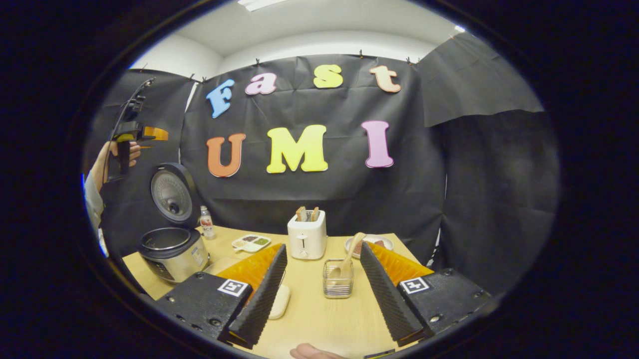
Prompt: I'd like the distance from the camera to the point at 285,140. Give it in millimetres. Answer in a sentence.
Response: From where the picture was taken, the point at 285,140 is about 871 mm away.

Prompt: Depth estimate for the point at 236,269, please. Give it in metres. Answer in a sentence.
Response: From where the picture was taken, the point at 236,269 is about 0.086 m away.

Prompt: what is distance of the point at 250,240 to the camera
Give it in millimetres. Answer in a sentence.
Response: The camera is separated from the point at 250,240 by 648 mm.

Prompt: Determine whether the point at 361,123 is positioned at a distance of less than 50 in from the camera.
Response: Yep

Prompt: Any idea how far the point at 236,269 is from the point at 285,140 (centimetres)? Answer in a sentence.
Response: The segment joining the point at 236,269 and the point at 285,140 has a length of 86.7 cm.

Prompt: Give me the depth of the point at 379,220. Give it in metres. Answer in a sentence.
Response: The distance between the lens and the point at 379,220 is 0.862 m.

